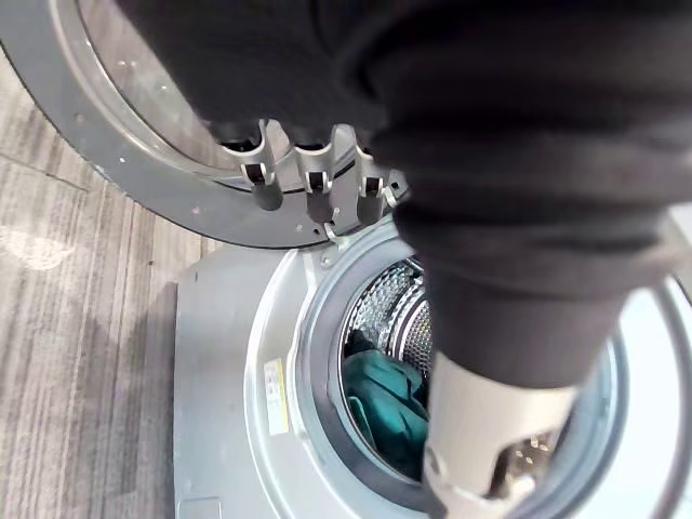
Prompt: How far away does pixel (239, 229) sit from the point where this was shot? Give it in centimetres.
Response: 41.7

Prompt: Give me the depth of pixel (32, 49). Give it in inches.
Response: 10.7

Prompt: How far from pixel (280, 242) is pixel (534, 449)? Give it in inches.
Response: 15.7

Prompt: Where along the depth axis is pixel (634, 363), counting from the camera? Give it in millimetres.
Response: 249

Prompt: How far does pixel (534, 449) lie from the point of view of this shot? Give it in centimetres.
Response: 6.3

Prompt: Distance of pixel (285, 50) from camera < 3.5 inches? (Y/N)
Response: Y

